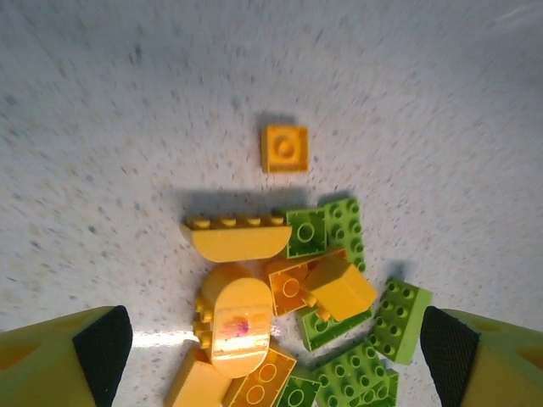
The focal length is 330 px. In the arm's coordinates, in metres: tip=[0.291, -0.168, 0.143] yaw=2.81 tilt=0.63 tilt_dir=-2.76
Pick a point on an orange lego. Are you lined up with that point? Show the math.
Orange lego: at (285, 143)
Going straight down, the gripper lands at: (177, 242)
Gap right in the picture ≈ 0.072 m
Gap up in the picture ≈ 0.064 m
Picture right, in the arm's axes = (cos(yaw), sin(yaw)) = (cos(2.81), sin(2.81)) = (-0.946, 0.326)
Picture up, in the arm's axes = (-sin(yaw), cos(yaw)) = (-0.326, -0.946)
Move = gap right × picture right + gap up × picture up = 0.072 × (-0.946, 0.326) + 0.064 × (-0.326, -0.946) = (-0.089, -0.037) m
Goal = tip + move = (0.291, -0.168) + (-0.089, -0.037) = (0.202, -0.205) m
Length of the move = √((-0.089)² + (-0.037)²) = 0.096 m
Lined up (within 0.02 m)? 0.096 ≥ 0.02, so no
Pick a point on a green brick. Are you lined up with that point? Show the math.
Green brick: at (308, 239)
Going straight down, the gripper lands at: (177, 242)
Gap right in the picture ≈ 0.083 m
Gap up in the picture ≈ -0.001 m
Picture right, in the arm's axes = (cos(yaw), sin(yaw)) = (cos(2.81), sin(2.81)) = (-0.946, 0.326)
Picture up, in the arm's axes = (-sin(yaw), cos(yaw)) = (-0.326, -0.946)
Move = gap right × picture right + gap up × picture up = 0.083 × (-0.946, 0.326) + (-0.001) × (-0.326, -0.946) = (-0.078, 0.028) m
Goal = tip + move = (0.291, -0.168) + (-0.078, 0.028) = (0.213, -0.140) m
Length of the move = √((-0.078)² + 0.028²) = 0.083 m
Lined up (within 0.02 m)? 0.083 ≥ 0.02, so no
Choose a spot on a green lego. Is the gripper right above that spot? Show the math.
Green lego: at (394, 335)
Going straight down, the gripper lands at: (177, 242)
Gap right in the picture ≈ 0.167 m
Gap up in the picture ≈ -0.086 m
Picture right, in the arm's axes = (cos(yaw), sin(yaw)) = (cos(2.81), sin(2.81)) = (-0.946, 0.326)
Picture up, in the arm's axes = (-sin(yaw), cos(yaw)) = (-0.326, -0.946)
Move = gap right × picture right + gap up × picture up = 0.167 × (-0.946, 0.326) + (-0.086) × (-0.326, -0.946) = (-0.130, 0.136) m
Goal = tip + move = (0.291, -0.168) + (-0.130, 0.136) = (0.161, -0.032) m
Length of the move = √((-0.130)² + 0.136²) = 0.188 m
Lined up (within 0.02 m)? 0.188 ≥ 0.02, so no
